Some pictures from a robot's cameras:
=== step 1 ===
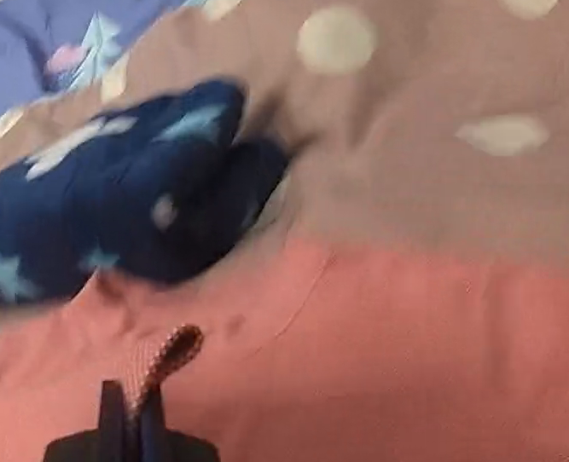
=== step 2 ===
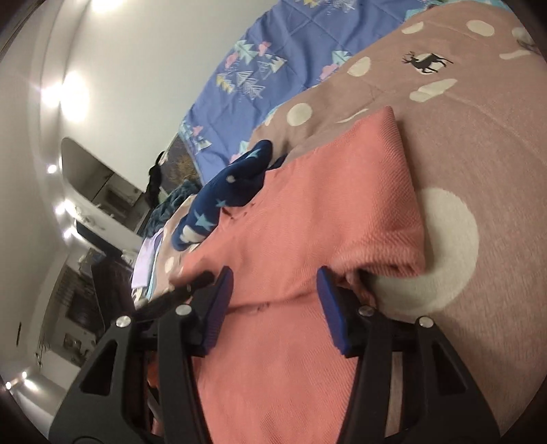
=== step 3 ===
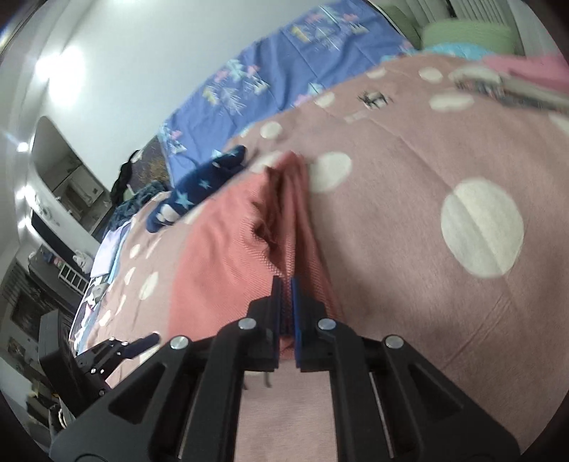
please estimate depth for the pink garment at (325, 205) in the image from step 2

15.3 centimetres.

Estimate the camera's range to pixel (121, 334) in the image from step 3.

32.4 centimetres.

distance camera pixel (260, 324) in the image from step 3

8.1 centimetres.

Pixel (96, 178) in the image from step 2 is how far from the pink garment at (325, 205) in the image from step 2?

434.4 centimetres.

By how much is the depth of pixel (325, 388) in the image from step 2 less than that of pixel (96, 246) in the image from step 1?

21.1 centimetres.

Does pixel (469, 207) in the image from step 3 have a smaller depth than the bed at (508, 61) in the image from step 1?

Yes.

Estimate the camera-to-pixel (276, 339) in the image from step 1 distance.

24.9 centimetres.

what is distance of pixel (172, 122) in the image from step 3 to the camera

110.8 centimetres.

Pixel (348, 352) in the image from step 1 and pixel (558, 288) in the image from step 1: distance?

10.1 centimetres.

